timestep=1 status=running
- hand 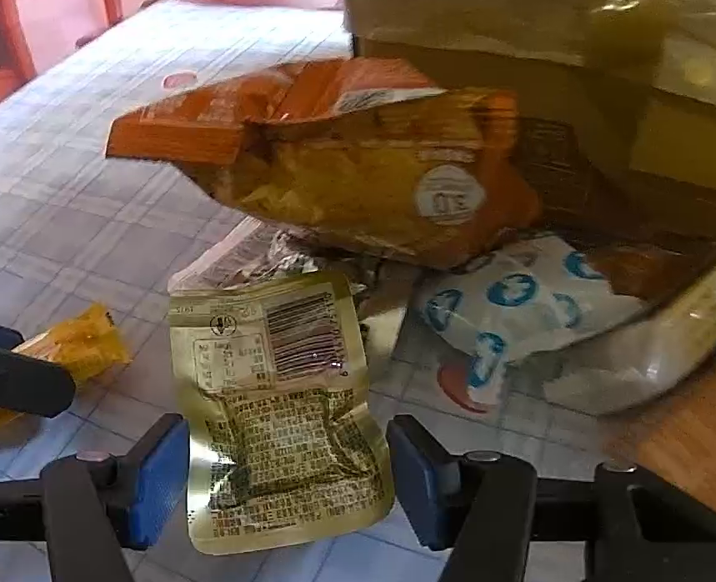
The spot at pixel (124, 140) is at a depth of 0.168 meters.
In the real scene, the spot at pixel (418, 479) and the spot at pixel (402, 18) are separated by 0.167 meters, point to point.
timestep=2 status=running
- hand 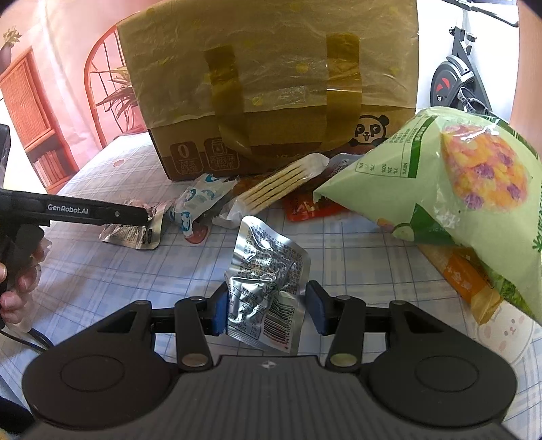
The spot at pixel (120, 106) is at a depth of 0.522 meters.
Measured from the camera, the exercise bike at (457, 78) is 0.812 meters away.
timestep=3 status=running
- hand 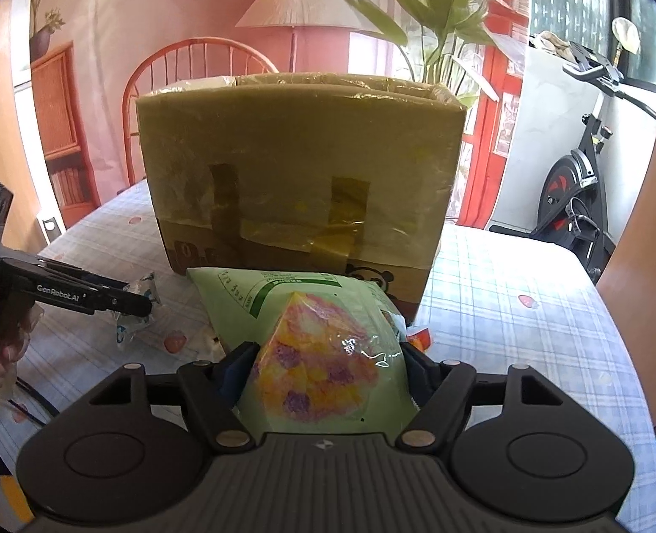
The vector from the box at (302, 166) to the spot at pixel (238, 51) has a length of 0.456 meters.
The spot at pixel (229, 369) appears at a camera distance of 0.096 meters.
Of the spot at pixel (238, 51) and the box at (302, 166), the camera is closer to the box at (302, 166).
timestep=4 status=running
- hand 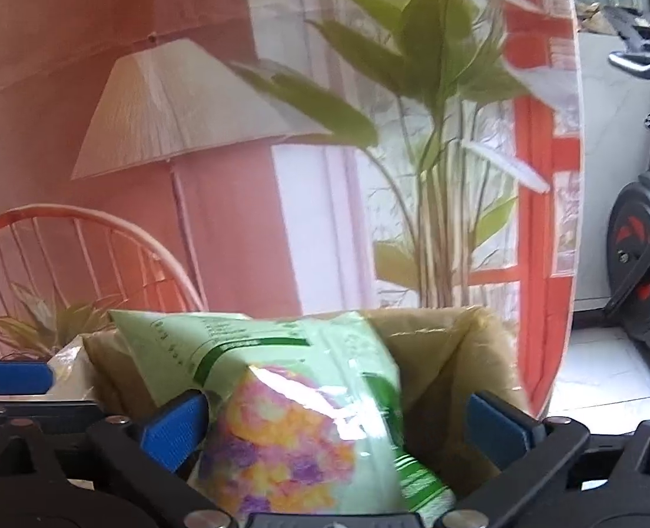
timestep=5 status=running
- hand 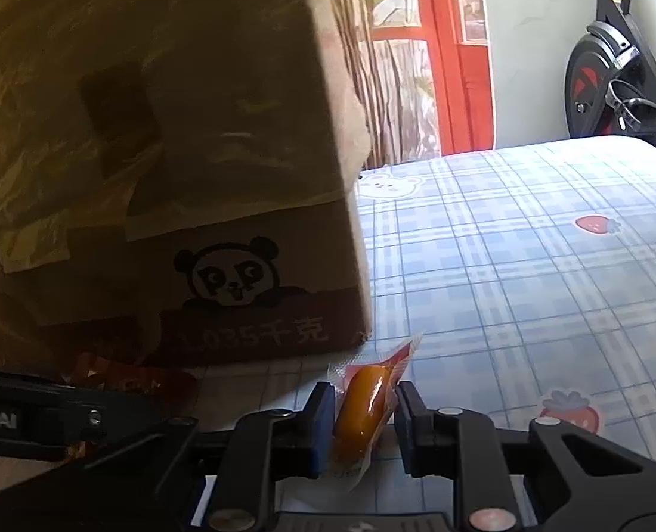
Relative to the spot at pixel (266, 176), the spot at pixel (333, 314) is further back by 0.035 meters.
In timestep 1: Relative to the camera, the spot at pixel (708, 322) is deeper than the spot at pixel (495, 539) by 0.080 meters.
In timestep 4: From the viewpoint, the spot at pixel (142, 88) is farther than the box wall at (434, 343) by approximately 0.144 meters.
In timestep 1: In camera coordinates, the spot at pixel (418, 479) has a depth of 0.106 meters.
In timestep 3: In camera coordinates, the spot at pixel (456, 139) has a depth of 0.186 meters.
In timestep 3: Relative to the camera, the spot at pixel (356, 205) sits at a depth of 0.233 meters.
